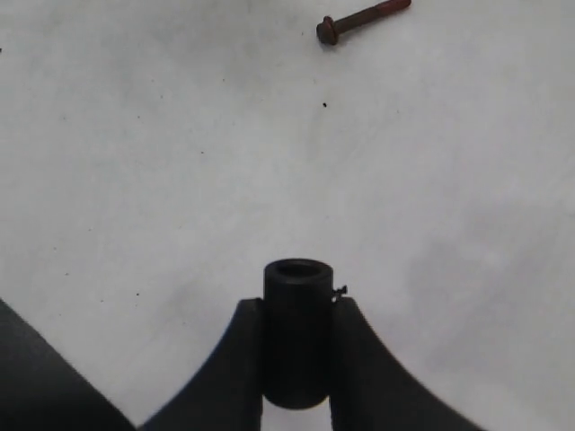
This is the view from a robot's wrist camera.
Quick one: depth of the spot at pixel 490,277?
[A] 12.1 inches
[B] 26.5 inches
A
Quick one: depth of the spot at pixel 62,72?
[A] 12.7 inches
[B] 27.4 inches
A
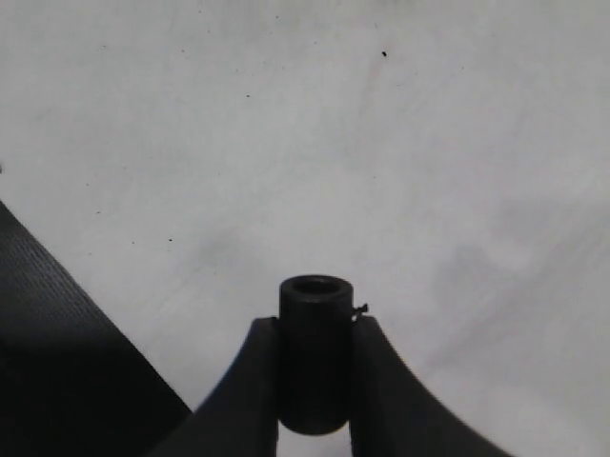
Quick one: depth of the spot at pixel 183,41?
[A] 12.5 inches
[B] 6.5 inches
A
Quick one: depth of the sleeve near 315,351?
[A] 4.1 inches
[B] 7.4 inches
A
